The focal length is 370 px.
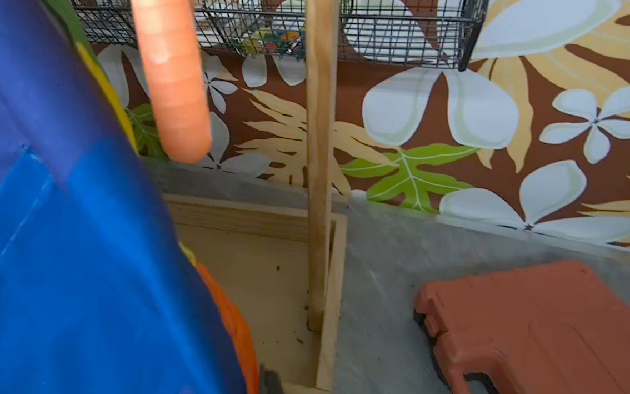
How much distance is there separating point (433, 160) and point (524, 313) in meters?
0.219

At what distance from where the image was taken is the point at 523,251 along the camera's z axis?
22.77 inches

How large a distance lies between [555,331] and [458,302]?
0.274 ft

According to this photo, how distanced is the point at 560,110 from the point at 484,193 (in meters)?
0.139

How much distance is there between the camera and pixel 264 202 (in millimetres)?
643

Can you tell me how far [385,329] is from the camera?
18.77 inches

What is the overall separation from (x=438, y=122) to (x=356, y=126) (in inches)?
4.19

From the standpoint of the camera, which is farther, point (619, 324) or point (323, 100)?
point (619, 324)

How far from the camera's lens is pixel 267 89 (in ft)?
1.879

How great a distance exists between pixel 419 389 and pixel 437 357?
41mm

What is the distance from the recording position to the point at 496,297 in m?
0.448

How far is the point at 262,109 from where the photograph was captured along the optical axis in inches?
23.62

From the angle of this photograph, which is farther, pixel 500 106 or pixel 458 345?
pixel 500 106

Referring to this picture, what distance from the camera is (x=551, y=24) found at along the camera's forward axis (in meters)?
0.441

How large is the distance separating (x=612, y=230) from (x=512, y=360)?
292mm

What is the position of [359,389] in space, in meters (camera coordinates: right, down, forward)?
(0.043, 0.192, 0.426)

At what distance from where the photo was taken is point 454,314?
43.1 cm

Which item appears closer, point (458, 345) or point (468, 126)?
point (458, 345)

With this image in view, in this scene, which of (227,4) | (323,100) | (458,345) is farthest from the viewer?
(227,4)

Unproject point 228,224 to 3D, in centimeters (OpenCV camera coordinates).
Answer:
(-13.5, 3.8, 56.0)

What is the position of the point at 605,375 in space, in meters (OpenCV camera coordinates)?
(0.249, 0.147, 0.397)

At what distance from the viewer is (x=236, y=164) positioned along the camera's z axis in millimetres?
690

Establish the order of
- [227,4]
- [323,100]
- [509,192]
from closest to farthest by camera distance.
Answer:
[323,100] < [227,4] < [509,192]
